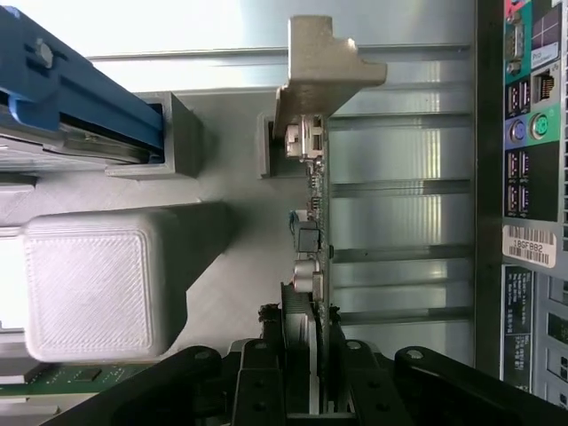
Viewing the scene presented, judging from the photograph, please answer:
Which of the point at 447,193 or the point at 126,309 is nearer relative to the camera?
the point at 126,309

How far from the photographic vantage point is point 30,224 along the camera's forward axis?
0.214 ft

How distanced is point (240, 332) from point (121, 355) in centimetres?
15.0

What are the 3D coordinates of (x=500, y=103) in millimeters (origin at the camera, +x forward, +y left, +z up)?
(189, -119, 62)

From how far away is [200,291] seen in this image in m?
0.208

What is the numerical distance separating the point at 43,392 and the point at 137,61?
0.622 feet

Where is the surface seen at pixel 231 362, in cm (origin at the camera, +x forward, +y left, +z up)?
(10.4, 1.6, -4.3)

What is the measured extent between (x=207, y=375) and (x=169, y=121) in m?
0.115

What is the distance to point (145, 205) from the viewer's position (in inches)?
8.01

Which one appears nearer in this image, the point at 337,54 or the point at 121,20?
the point at 337,54

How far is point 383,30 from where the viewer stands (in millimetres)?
201

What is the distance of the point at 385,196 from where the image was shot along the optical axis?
0.686 ft

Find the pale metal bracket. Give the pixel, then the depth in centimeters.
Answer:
[319, 61], 8.1 centimeters

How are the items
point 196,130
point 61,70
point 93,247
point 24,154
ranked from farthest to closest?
1. point 196,130
2. point 24,154
3. point 61,70
4. point 93,247

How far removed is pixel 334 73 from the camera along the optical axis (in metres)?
0.081

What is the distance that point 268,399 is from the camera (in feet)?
0.254

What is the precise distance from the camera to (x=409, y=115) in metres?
0.205

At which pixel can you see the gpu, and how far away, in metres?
[318,231], 0.128 metres

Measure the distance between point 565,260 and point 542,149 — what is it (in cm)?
5.3
